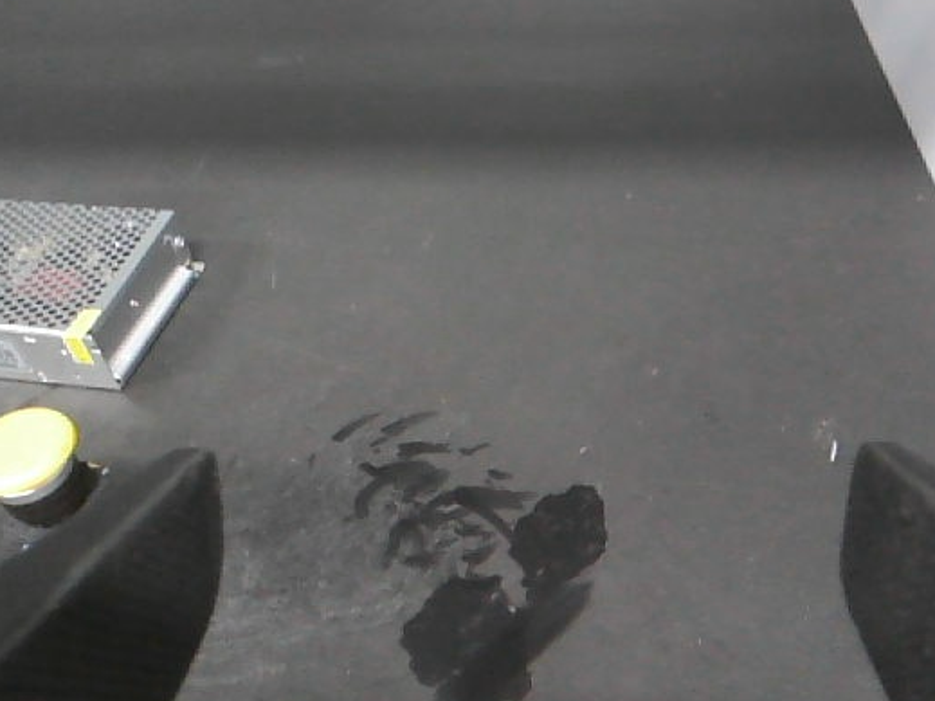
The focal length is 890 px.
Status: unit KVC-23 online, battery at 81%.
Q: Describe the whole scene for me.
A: A dark grey surface with scuffs and black marks fills most of the view, and a pale area shows in the top right corner. On the left are a silver metal box with a perforated top and a round yellow-topped object. Two dark gripper fingers reach in from the lower left and lower right.
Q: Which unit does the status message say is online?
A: The unit that is online is KVC-23.
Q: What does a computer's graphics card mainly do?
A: It mainly produces the images that are shown on the screen.
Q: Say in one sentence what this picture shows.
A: A dark, scuffed surface is seen between two dark gripper fingers, with a perforated metal box and a round yellow-topped object on the left.
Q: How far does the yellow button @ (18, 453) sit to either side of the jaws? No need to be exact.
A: 19 centimetres left, roughly.
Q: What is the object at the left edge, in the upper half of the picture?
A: A silver perforated metal box
